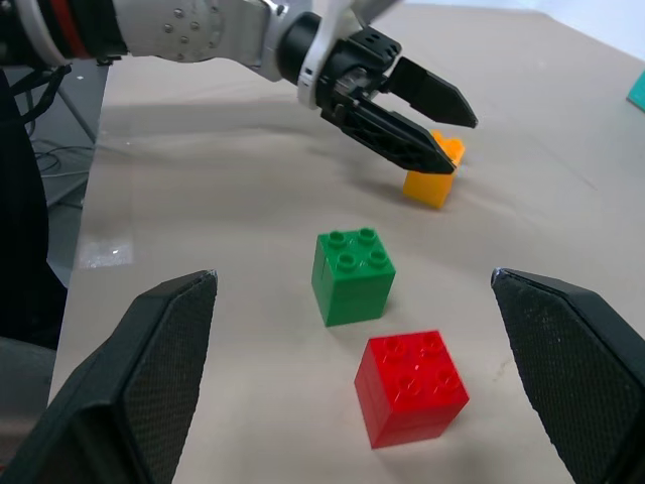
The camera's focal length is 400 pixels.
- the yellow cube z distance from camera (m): 0.266
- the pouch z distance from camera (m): not in view
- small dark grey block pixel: small dark grey block not visible
